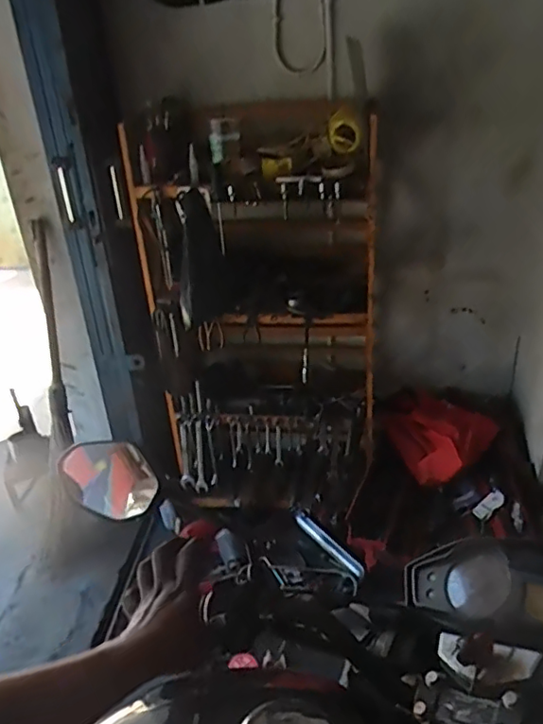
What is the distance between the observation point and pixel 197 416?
176.6 centimetres

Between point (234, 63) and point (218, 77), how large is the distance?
2.16 inches

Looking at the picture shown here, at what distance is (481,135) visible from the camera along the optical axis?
1647 millimetres

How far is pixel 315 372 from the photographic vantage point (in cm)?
188.9

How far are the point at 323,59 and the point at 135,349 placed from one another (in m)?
0.970

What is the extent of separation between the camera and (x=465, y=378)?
1876mm

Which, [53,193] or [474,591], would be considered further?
[53,193]

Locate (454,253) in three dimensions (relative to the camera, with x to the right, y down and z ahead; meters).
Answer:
(0.559, -0.331, 1.754)

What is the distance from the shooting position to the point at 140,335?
1.663 meters

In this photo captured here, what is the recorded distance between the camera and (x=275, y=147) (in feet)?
4.980

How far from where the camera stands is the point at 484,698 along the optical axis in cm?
52.2

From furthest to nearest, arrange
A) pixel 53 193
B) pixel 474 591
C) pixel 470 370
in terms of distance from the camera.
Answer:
pixel 470 370
pixel 53 193
pixel 474 591

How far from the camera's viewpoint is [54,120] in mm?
1437

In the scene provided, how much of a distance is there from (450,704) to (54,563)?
150.0cm

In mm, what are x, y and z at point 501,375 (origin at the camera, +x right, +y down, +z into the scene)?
(735, 44, 1831)

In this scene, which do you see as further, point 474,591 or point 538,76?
point 538,76

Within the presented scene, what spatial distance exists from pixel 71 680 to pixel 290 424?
1359 mm

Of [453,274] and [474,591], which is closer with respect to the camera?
[474,591]

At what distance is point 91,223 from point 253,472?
883 mm

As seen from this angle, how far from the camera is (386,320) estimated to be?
1.888 meters

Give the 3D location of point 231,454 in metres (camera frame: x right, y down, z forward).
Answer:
(-0.125, 0.288, 1.792)

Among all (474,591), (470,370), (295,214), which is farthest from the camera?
(470,370)

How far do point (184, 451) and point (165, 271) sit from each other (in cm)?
56.9
